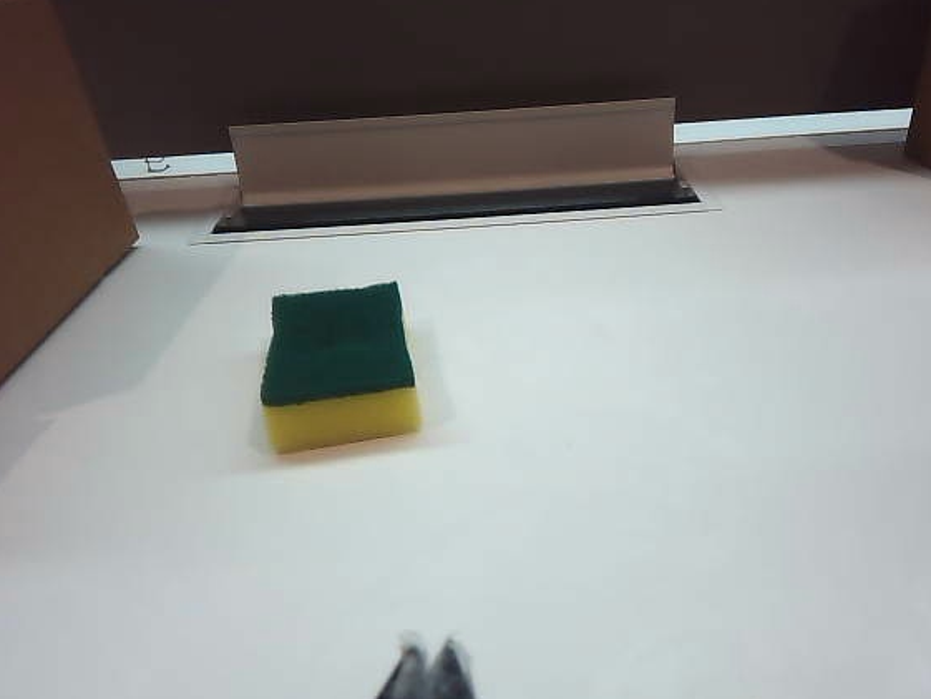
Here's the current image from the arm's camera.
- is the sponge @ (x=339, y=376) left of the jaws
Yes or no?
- Yes
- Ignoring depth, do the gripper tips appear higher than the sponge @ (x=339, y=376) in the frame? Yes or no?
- No
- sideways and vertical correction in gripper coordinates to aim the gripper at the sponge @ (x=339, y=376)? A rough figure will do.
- Left by 74 mm and down by 108 mm
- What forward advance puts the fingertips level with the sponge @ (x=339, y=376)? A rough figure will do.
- Approximately 233 mm
